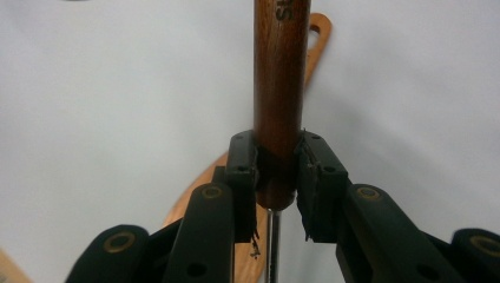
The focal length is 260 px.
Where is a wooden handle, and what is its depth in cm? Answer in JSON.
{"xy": [282, 14], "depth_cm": 7.8}
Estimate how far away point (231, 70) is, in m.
0.198
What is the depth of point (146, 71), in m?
0.204
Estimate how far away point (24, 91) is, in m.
0.211
